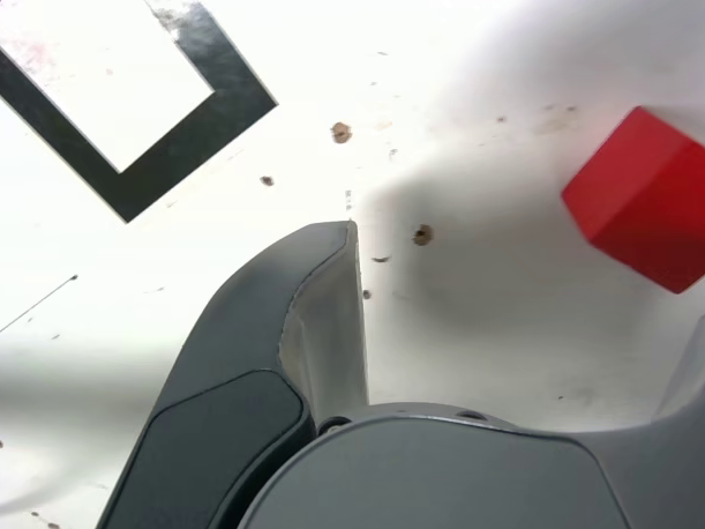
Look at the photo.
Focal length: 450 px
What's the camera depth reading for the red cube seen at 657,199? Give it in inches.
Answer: 5.3 in
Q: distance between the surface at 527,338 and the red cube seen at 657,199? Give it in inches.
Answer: 4.0 in
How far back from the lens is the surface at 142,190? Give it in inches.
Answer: 8.0 in
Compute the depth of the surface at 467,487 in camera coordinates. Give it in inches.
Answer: 2.1 in
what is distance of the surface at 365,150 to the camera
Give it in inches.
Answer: 7.1 in
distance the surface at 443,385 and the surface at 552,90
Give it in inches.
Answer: 6.0 in
